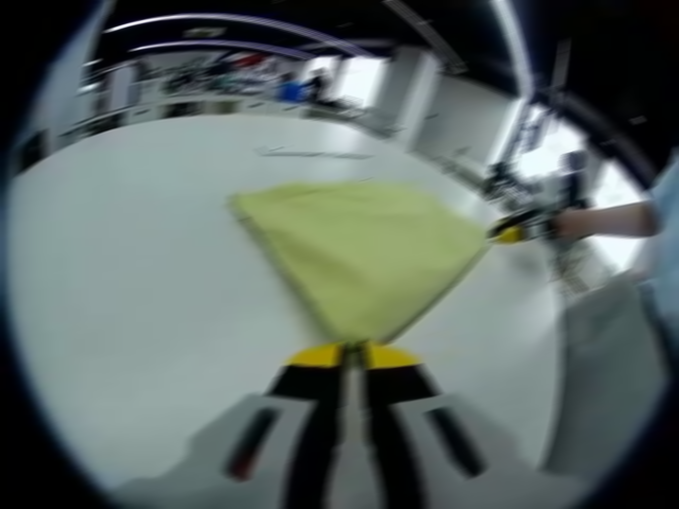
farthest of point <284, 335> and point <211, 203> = Point <211, 203>.
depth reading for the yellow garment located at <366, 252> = 0.21 m.
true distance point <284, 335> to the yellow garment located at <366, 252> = 0.11 m.
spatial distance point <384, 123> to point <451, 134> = 2.49 m.
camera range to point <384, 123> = 2.60 m.
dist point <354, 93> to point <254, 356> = 6.22 m.
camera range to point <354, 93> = 4.80 m.
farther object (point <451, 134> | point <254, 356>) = Point <451, 134>.
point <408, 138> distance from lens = 4.10 m.
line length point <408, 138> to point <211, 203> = 4.68 m.
